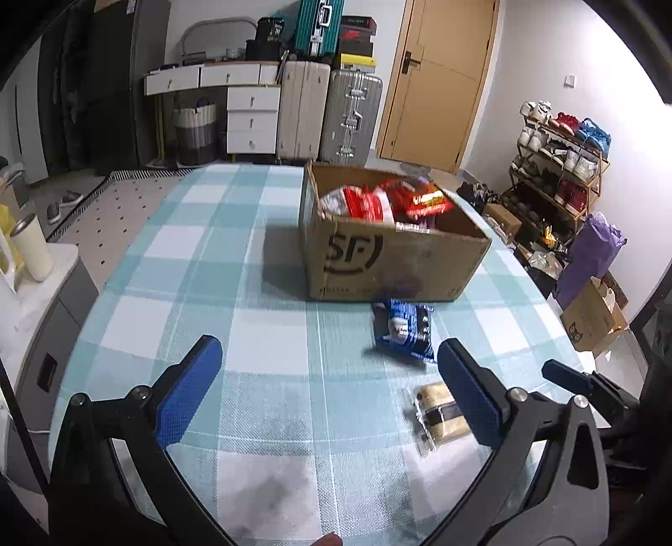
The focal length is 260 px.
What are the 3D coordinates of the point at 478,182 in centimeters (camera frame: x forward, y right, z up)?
(218.8, 150.0, 82.6)

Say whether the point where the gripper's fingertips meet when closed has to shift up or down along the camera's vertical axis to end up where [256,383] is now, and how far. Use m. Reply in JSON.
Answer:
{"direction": "down", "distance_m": 0.071}

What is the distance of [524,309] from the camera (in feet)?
1.076

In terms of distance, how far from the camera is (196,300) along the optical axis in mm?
263

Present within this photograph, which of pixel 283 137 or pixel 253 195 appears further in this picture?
pixel 283 137

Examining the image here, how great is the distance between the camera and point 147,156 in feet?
5.009

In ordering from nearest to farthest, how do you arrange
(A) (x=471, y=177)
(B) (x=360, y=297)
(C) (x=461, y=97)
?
(B) (x=360, y=297) → (C) (x=461, y=97) → (A) (x=471, y=177)

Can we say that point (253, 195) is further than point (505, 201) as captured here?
No

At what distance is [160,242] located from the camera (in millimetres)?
324

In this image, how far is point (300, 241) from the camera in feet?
1.223

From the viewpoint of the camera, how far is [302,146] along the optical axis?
165.9 centimetres

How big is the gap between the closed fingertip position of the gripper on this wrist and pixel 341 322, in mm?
148

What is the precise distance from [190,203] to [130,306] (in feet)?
0.794

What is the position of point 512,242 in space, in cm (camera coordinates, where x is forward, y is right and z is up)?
(138.5, 120.6, 14.5)

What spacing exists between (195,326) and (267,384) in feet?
0.322

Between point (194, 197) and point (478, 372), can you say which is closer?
point (478, 372)

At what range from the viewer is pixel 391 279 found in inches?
10.86

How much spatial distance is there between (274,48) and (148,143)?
3.855 feet

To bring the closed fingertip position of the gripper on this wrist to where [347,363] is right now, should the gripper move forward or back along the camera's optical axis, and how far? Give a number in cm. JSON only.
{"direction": "forward", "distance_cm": 10.8}

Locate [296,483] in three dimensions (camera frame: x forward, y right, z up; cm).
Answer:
(14.5, -2.5, -16.9)

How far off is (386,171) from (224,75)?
1574 millimetres

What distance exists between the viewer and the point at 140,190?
1303 millimetres

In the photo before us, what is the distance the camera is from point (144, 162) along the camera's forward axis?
59.80 inches

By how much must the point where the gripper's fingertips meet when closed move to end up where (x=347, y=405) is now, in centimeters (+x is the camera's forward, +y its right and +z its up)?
(7.5, 1.7, -9.0)

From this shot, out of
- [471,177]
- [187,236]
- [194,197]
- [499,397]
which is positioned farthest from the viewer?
[471,177]

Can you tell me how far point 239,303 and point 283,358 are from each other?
8.1 centimetres

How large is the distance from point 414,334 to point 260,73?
1.743 meters
